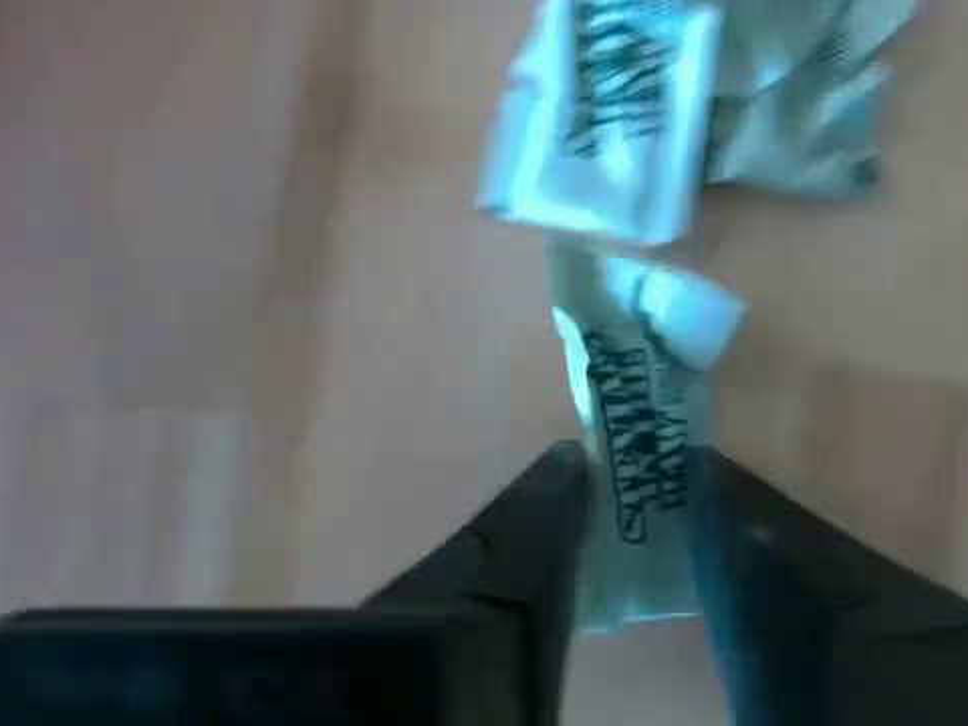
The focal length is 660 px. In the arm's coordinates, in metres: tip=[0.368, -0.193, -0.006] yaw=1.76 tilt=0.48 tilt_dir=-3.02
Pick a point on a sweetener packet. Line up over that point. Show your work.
Sweetener packet: pixel (595, 152)
Going straight down, the gripper lands at: (639, 483)
Error right in the image ~ -0.008 m
Error up in the image ~ 0.050 m
Image right, in the arm's axes = (cos(yaw), sin(yaw)) = (cos(1.76), sin(1.76)) = (-0.188, 0.982)
Image up, in the arm's axes = (-sin(yaw), cos(yaw)) = (-0.982, -0.188)
Move = error right * image right + error up * image up = -0.008 * (-0.188, 0.982) + 0.050 * (-0.982, -0.188) = (-0.048, -0.017) m
Goal = tip + move = (0.368, -0.193) + (-0.048, -0.017) = (0.320, -0.210) m
Distance to move = sqrt((-0.048)**2 + (-0.017)**2) = 0.051 m
Lined up already (within 0.02 m)? 0.051 >= 0.02, so no
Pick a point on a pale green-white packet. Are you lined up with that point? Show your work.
Pale green-white packet: pixel (644, 315)
Going straight down, the gripper lands at: (639, 483)
Error right in the image ~ -0.001 m
Error up in the image ~ 0.025 m
Image right, in the arm's axes = (cos(yaw), sin(yaw)) = (cos(1.76), sin(1.76)) = (-0.188, 0.982)
Image up, in the arm's axes = (-sin(yaw), cos(yaw)) = (-0.982, -0.188)
Move = error right * image right + error up * image up = -0.001 * (-0.188, 0.982) + 0.025 * (-0.982, -0.188) = (-0.024, -0.006) m
Goal = tip + move = (0.368, -0.193) + (-0.024, -0.006) = (0.344, -0.199) m
Distance to move = sqrt((-0.024)**2 + (-0.006)**2) = 0.025 m
Lined up (within 0.02 m)? 0.025 >= 0.02, so no
